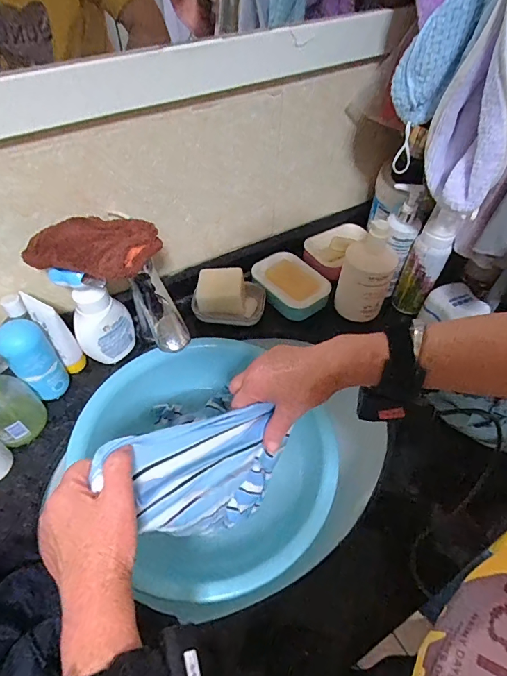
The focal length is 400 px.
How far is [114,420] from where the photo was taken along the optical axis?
57.7 cm

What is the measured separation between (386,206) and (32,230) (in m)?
0.544

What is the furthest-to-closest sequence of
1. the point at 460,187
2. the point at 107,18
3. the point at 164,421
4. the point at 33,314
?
the point at 107,18 → the point at 164,421 → the point at 33,314 → the point at 460,187

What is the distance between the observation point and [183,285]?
67.7 cm

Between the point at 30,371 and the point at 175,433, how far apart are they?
256 millimetres

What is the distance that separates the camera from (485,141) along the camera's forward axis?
415 millimetres

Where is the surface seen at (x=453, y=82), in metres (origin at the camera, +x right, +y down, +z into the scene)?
(0.206, -0.262, 0.412)

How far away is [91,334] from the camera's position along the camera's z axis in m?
0.568

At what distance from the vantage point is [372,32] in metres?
0.542

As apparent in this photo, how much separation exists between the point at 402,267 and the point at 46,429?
58.3 centimetres

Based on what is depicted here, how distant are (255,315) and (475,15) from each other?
1.438 feet

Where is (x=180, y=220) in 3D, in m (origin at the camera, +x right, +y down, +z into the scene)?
(-0.109, -0.177, 0.603)

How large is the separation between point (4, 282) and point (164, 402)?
0.922 feet

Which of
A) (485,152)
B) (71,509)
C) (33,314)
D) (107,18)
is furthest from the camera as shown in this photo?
(107,18)

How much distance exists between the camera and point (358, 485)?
1.698 ft

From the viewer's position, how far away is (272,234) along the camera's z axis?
0.718m

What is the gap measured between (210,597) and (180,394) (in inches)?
11.73

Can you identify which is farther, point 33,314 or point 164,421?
point 164,421

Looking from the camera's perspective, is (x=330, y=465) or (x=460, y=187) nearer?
(x=460, y=187)

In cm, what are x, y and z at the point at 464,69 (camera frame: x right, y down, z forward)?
(20.9, -26.7, 39.7)

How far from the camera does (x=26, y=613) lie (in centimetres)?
38.2

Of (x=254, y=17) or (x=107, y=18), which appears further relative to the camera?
(x=107, y=18)

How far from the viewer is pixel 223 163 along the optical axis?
22.44 inches
